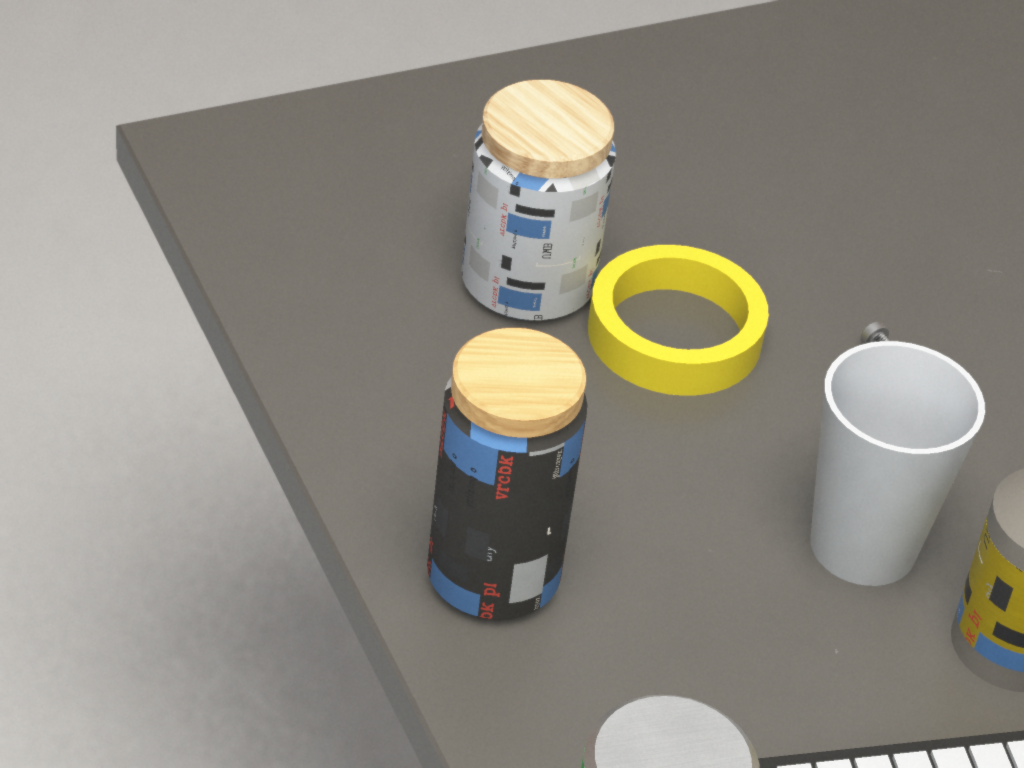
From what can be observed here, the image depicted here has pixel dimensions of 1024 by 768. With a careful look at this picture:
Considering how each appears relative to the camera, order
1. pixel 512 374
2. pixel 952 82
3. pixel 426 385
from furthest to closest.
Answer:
pixel 952 82, pixel 426 385, pixel 512 374

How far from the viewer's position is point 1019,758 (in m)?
1.176

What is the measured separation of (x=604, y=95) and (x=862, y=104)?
0.163 metres

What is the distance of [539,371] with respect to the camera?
1.155 meters

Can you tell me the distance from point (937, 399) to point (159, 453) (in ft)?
3.418

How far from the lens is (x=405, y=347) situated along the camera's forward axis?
1.367 meters

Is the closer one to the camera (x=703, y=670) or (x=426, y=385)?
(x=703, y=670)

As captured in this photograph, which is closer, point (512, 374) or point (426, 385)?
point (512, 374)

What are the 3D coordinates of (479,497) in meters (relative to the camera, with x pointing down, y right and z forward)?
(0.053, -0.015, 1.169)

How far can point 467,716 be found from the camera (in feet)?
3.890

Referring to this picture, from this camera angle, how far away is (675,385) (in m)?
1.354

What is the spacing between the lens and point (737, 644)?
4.048 ft

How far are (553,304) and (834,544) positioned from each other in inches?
8.75

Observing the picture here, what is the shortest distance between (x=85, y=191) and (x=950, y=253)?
1147 millimetres

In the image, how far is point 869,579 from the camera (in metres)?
1.266

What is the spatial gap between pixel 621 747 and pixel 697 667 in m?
0.186

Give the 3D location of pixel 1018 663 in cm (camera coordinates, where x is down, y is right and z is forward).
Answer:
(13.6, 24.6, 121.4)

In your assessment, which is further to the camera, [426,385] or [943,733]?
[426,385]

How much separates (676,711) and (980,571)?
8.63 inches

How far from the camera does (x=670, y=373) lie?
1349mm

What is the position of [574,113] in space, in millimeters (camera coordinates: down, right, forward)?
(-145, 33, 1339)

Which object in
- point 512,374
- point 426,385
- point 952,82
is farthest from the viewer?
point 952,82

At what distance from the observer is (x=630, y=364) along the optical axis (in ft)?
4.447
